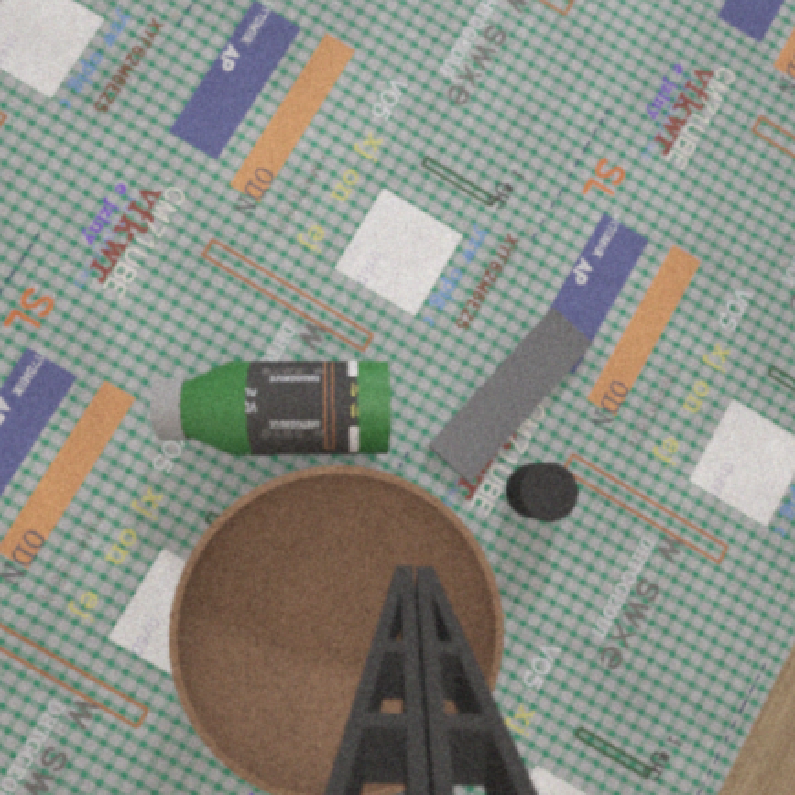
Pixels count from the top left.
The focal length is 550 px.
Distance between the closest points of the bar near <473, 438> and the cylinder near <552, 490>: 14 mm
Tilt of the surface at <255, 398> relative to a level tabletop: 4 degrees
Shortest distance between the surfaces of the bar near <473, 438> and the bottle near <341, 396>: 23 mm
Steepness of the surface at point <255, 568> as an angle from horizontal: 38 degrees
